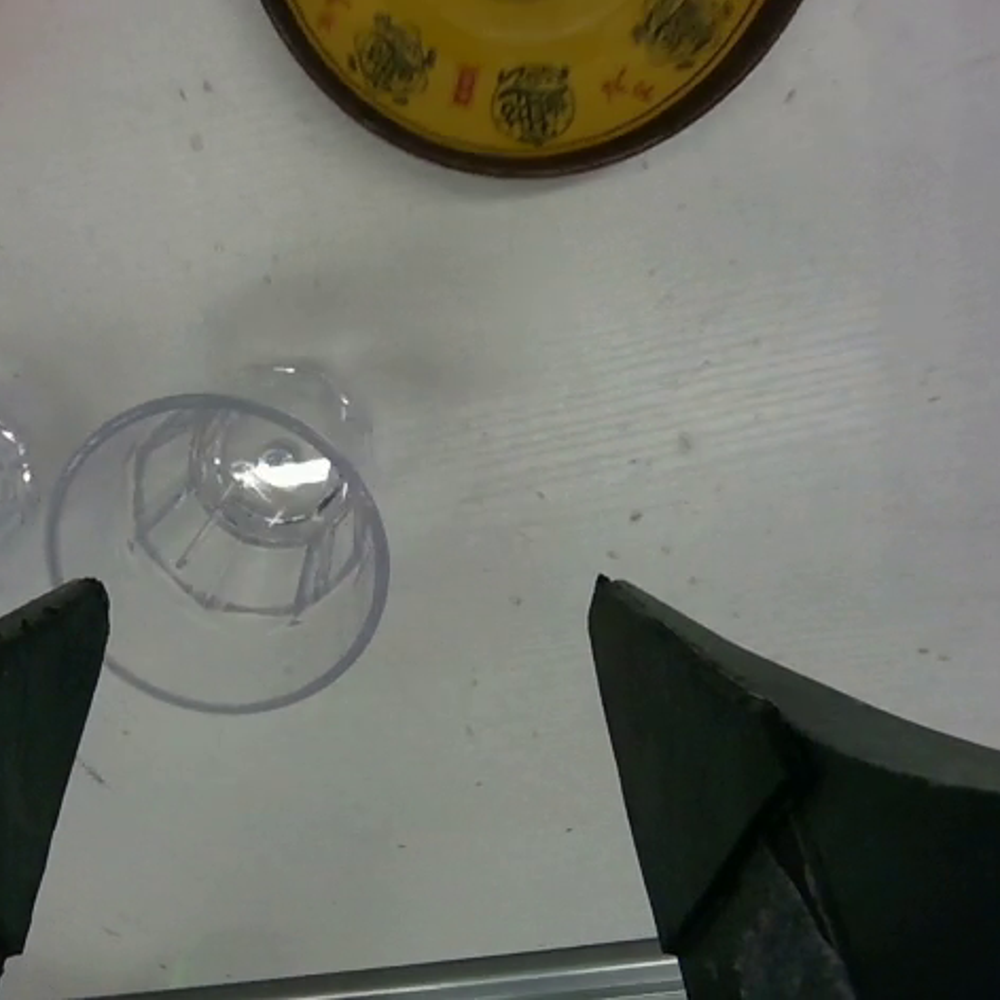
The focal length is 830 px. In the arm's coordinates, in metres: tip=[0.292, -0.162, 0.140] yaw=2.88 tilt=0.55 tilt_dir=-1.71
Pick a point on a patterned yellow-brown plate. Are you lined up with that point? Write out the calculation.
Patterned yellow-brown plate: at (539, 79)
Going straight down, the gripper lands at: (385, 452)
Offset right in the image: about 0.042 m
Offset up in the image: about 0.111 m
Image right, in the arm's axes = (cos(yaw), sin(yaw)) = (cos(2.88), sin(2.88)) = (-0.966, 0.259)
Image up, in the arm's axes = (-sin(yaw), cos(yaw)) = (-0.259, -0.966)
Move = offset right * image right + offset up * image up = 0.042 * (-0.966, 0.259) + 0.111 * (-0.259, -0.966) = (-0.069, -0.096) m
Target = tip + move = (0.292, -0.162) + (-0.069, -0.096) = (0.223, -0.258) m
Distance to move = sqrt((-0.069)^2 + (-0.096)^2) = 0.118 m
Lined up (within 0.02 m)? 0.118 >= 0.02, so no
